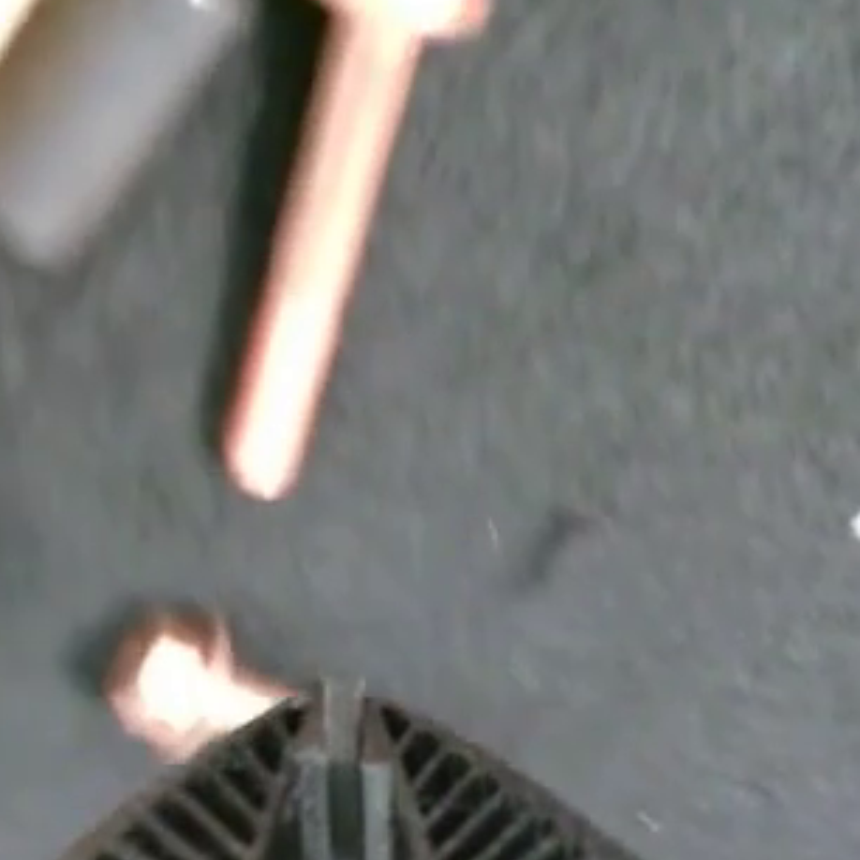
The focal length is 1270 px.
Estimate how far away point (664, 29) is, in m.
0.147
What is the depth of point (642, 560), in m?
0.190
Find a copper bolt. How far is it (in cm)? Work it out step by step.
Location: (181, 687)
Edges: (122, 721), (232, 648)
Apparent size = √((232 - 122)² + (721 - 648)²) = 132 px
Physical size ≈ 2.1 cm
Depth = focal length × physical size / apparent size = 1270 × 2.1 / 132 = 20.2 cm
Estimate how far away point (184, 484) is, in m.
0.170
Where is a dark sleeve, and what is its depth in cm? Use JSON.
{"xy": [111, 71], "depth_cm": 13.1}
